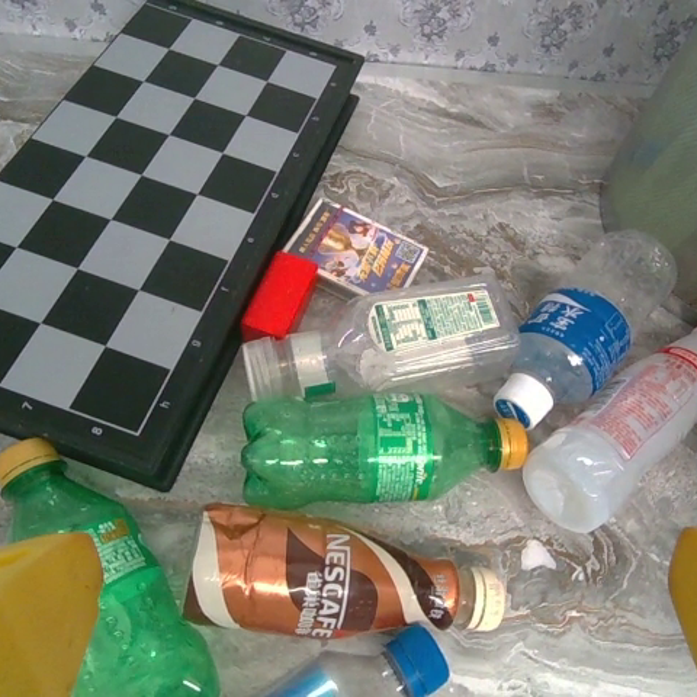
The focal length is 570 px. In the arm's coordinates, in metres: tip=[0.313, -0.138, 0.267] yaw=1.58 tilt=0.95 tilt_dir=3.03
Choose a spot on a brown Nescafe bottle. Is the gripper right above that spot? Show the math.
Brown Nescafe bottle: pixel (324, 574)
Spot straight below the gripper: (314, 623)
Error right in the picture ≈ 0.003 m
Error up in the picture ≈ 0.021 m
Picture right, in the arm's axes = (cos(yaw), sin(yaw)) = (cos(1.58), sin(1.58)) = (-0.009, 1.000)
Picture up, in the arm's axes = (-sin(yaw), cos(yaw)) = (-1.000, -0.009)
Move = error right × picture right + error up × picture up = 0.003 × (-0.009, 1.000) + 0.021 × (-1.000, -0.009) = (-0.021, 0.003) m
Goal = tip + move = (0.313, -0.138) + (-0.021, 0.003) = (0.292, -0.135) m
Distance to move = √((-0.021)² + 0.003²) = 0.021 m
Lined up (within 0.02 m)? 0.021 ≥ 0.02, so no
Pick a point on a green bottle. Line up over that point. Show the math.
Green bottle: pixel (368, 442)
Spot straight below the gripper: (314, 623)
Error right in the picture ≈ 0.023 m
Error up in the picture ≈ 0.086 m
Picture right, in the arm's axes = (cos(yaw), sin(yaw)) = (cos(1.58), sin(1.58)) = (-0.009, 1.000)
Picture up, in the arm's axes = (-sin(yaw), cos(yaw)) = (-1.000, -0.009)
Move = error right × picture right + error up × picture up = 0.023 × (-0.009, 1.000) + 0.086 × (-1.000, -0.009) = (-0.086, 0.022) m
Goal = tip + move = (0.313, -0.138) + (-0.086, 0.022) = (0.227, -0.116) m
Distance to move = √((-0.086)² + 0.022²) = 0.089 m
Lined up already (within 0.02 m)? 0.089 ≥ 0.02, so no
